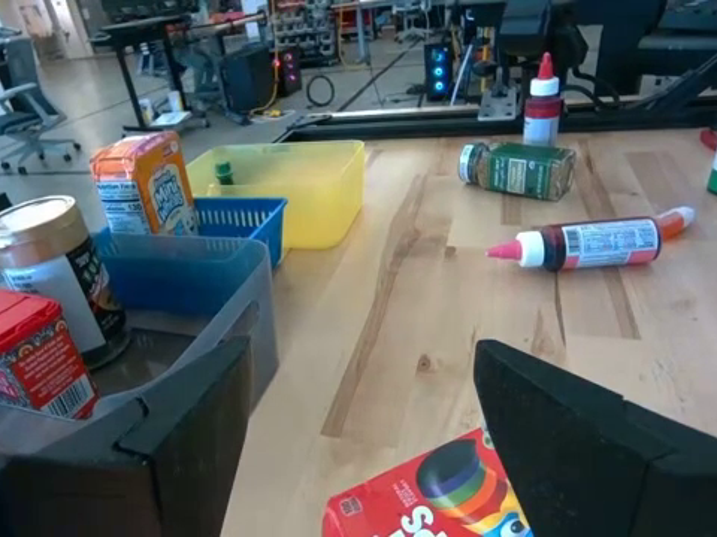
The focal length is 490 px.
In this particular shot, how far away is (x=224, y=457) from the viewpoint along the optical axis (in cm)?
8.4

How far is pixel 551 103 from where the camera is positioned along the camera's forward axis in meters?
0.538

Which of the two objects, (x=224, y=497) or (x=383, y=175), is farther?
(x=383, y=175)

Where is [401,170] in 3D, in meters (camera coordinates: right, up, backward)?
(0.052, 0.123, -0.616)

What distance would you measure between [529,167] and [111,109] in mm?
3778

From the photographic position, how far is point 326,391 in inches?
12.42

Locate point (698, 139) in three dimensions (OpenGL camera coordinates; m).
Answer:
(0.397, 0.152, -0.596)

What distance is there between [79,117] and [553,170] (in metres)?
3.882

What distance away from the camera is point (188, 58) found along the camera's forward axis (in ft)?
10.630

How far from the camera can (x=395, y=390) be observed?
0.312 m

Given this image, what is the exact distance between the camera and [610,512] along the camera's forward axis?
6.7 centimetres

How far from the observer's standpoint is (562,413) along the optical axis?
7.6cm

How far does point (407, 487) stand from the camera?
0.651 feet

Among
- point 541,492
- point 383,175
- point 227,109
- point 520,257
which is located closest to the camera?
point 541,492

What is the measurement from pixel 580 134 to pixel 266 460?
0.593 m

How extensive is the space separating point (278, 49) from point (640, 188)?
3365mm

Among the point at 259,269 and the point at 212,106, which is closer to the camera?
the point at 259,269
